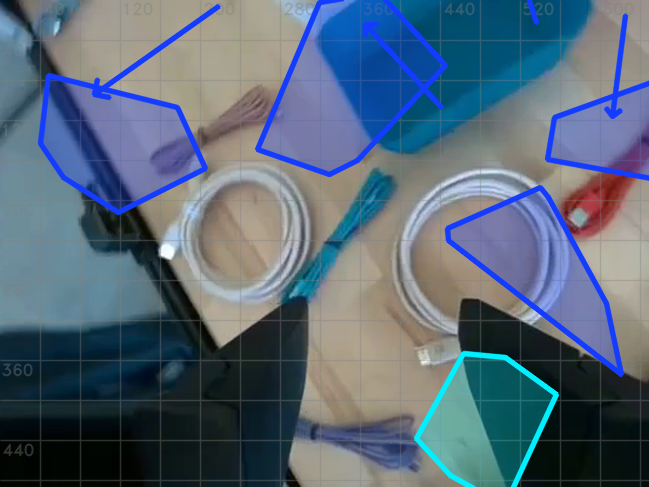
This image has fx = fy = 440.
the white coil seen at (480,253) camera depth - 15.1 inches
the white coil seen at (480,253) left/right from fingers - 4.2 inches right
